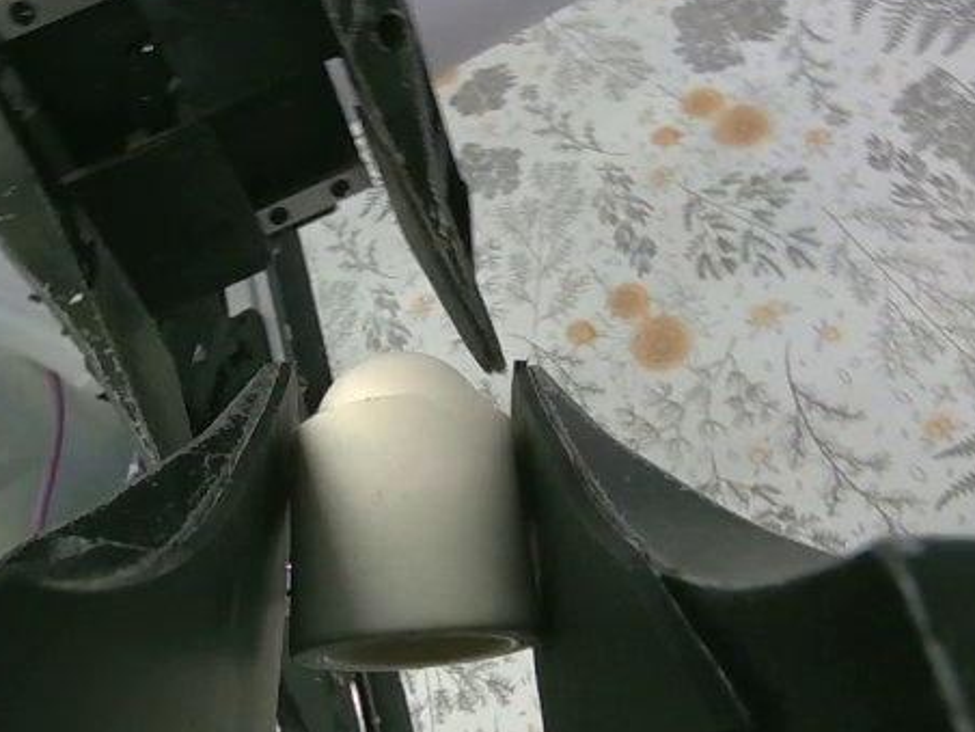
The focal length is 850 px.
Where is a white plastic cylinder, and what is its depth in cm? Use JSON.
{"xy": [410, 540], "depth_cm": 10.6}
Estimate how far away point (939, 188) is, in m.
0.53
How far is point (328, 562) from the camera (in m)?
0.11
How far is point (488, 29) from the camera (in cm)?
83.1
